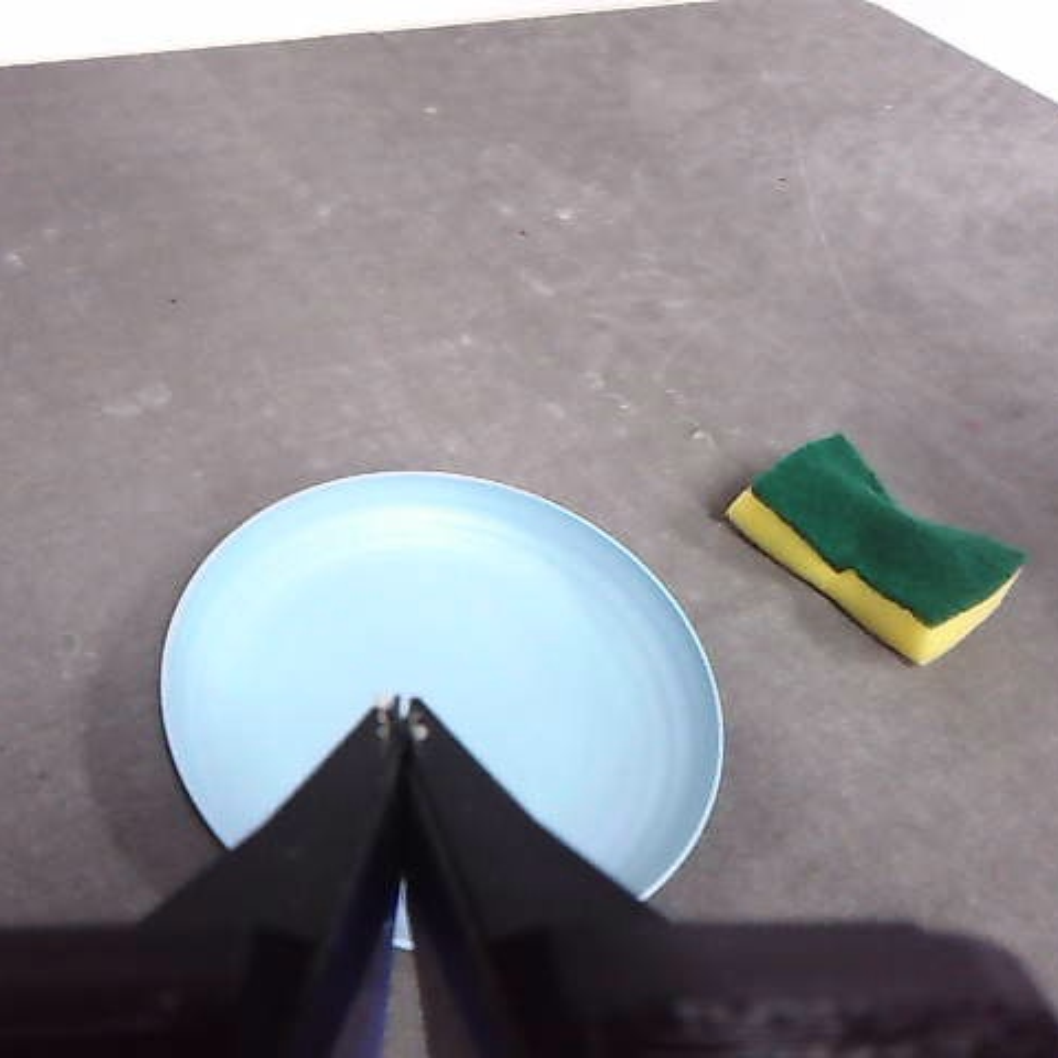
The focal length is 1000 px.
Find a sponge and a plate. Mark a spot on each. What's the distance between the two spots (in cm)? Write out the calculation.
Sponge: pixel (920, 583), depth: about 41.5 cm
Plate: pixel (459, 594), depth: about 41.6 cm
Difference across the image: about 19.0 cm
Depth difference = 41.6 - 41.5 = 0.1 cm
Distance = sqrt(difference across the image^2 + depth difference^2) = sqrt(19.0^2 + 0.1^2) = 19.0 cm
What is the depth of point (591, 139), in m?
0.737
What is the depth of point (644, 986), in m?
0.053
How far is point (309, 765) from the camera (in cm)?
35.4
